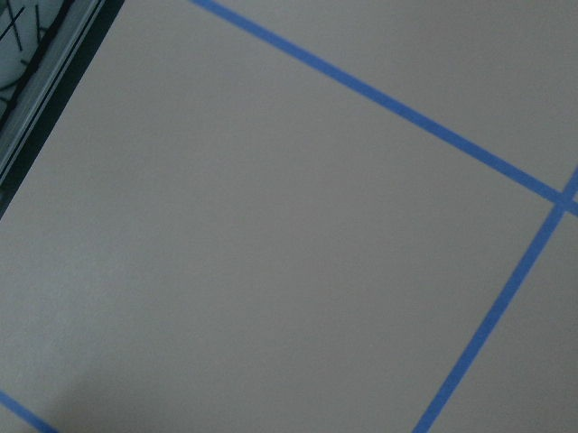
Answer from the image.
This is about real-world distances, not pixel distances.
How far from pixel (477, 69) is pixel (445, 124)?
Approximately 0.051 metres
Checking: how far is pixel (87, 136) from my camera right now?
Approximately 0.371 metres
How far from the camera would you say pixel (489, 107) is?
Approximately 0.340 metres
Is it more than 0.1 metres from the camera to pixel (477, 69)?
Yes
Tell me the distance from the camera to pixel (151, 308).
Approximately 0.364 metres
What's the depth of pixel (45, 104) in this frame?
Approximately 0.376 metres
